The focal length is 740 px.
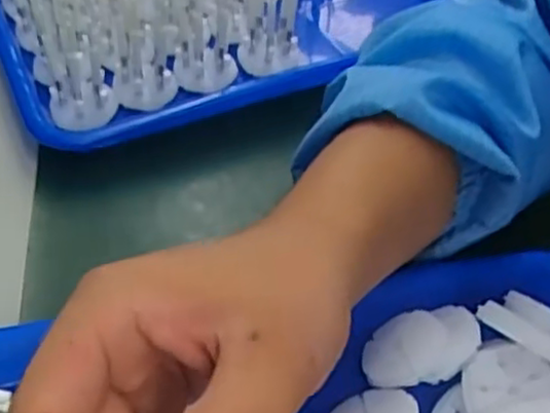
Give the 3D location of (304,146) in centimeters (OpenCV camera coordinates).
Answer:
(1.3, -2.8, 34.6)

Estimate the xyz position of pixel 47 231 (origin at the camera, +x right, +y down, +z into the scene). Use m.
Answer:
(-0.118, 0.013, 0.368)

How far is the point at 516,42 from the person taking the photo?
336mm

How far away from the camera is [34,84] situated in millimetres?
427

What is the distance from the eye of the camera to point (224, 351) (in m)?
0.212

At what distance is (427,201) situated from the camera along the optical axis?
310 millimetres

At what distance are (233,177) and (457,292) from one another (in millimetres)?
137

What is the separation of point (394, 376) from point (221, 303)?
12.1 cm

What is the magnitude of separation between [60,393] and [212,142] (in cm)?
24.6

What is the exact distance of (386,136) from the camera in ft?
1.016

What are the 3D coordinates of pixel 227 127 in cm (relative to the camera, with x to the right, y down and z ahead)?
(-3.0, -4.7, 43.8)

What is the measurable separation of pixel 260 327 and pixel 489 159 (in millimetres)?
147

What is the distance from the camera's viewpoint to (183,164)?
16.52 inches

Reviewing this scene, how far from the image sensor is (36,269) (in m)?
0.350

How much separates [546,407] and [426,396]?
4.5cm

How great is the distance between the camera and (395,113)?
311 mm

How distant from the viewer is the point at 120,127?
38.7cm
